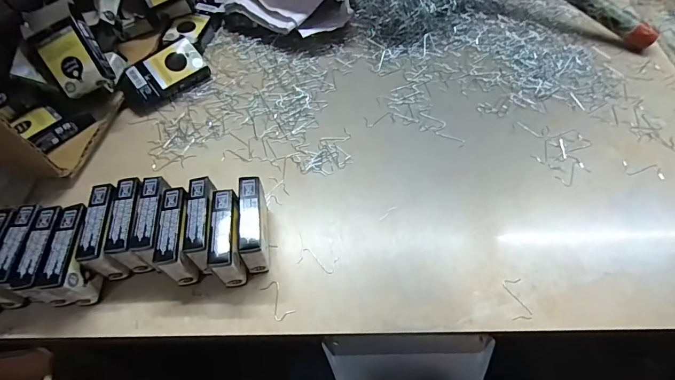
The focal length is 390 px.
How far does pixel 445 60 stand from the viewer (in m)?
0.504

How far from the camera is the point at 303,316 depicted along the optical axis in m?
0.342

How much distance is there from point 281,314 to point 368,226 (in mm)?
117

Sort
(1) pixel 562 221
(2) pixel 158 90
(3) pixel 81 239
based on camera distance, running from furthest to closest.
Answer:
(2) pixel 158 90, (1) pixel 562 221, (3) pixel 81 239

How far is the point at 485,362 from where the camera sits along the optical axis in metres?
0.337

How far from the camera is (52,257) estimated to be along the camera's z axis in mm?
321

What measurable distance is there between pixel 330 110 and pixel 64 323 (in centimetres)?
34.3

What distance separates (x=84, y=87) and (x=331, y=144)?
279 mm

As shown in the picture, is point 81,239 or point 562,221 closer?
point 81,239

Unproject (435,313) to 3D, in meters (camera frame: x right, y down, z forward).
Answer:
(0.086, 0.108, 0.339)

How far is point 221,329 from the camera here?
0.335 metres

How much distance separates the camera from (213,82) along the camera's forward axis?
50.3 cm

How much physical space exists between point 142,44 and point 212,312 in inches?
15.26

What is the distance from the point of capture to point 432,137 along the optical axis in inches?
17.41

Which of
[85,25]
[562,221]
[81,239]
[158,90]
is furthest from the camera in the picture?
[158,90]

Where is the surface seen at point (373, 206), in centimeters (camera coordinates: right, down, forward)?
(3.6, 1.7, 39.8)

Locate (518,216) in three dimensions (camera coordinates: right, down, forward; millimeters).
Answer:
(180, 26, 385)

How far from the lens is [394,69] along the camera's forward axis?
1.644 ft

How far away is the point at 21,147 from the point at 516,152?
19.60 inches

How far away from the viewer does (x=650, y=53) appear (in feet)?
1.629

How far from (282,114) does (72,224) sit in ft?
0.794

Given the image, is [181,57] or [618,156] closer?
[618,156]

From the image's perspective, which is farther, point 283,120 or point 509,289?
point 283,120
